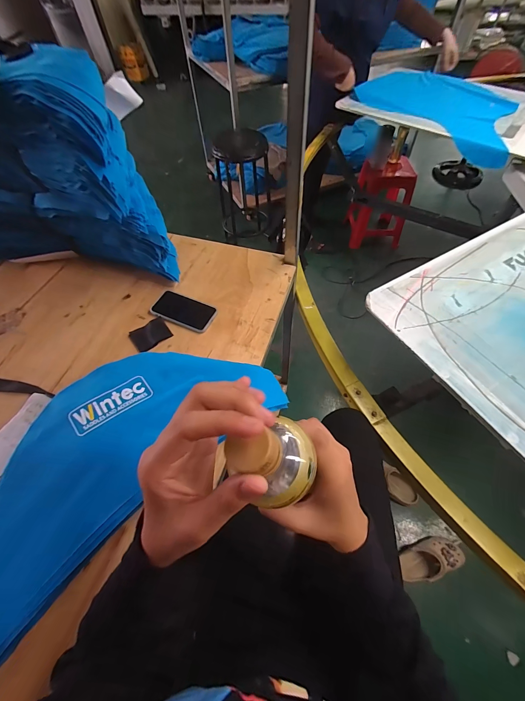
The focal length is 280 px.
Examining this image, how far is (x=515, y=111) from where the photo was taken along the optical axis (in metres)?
1.12

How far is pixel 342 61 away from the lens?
109.5 cm

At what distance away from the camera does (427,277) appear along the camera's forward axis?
0.65 meters

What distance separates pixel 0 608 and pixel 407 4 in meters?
2.45

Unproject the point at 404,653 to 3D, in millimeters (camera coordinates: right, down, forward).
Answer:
(141, 302, 268)

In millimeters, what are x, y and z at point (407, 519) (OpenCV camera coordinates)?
(577, 675, 1086)

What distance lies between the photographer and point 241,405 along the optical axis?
0.17 m

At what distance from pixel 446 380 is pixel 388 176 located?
1707 millimetres

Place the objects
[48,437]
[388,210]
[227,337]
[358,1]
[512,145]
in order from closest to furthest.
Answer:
[48,437], [227,337], [512,145], [358,1], [388,210]

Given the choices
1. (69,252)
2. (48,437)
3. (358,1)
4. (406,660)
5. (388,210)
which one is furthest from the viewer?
(388,210)

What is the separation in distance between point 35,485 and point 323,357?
61.3 centimetres

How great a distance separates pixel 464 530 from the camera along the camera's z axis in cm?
49.3

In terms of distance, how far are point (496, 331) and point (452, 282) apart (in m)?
0.15

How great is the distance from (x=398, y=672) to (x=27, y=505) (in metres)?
0.50

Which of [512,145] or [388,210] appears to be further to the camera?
[388,210]

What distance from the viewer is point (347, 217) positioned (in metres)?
2.10

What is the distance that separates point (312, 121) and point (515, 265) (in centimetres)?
107.9

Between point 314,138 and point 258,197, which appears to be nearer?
point 314,138

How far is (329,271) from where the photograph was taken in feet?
6.14

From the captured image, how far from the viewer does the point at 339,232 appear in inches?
79.66

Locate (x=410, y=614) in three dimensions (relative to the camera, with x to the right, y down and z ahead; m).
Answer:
(0.154, 0.276, 0.282)

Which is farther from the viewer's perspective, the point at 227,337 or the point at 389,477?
the point at 389,477

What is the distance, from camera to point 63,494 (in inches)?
16.14
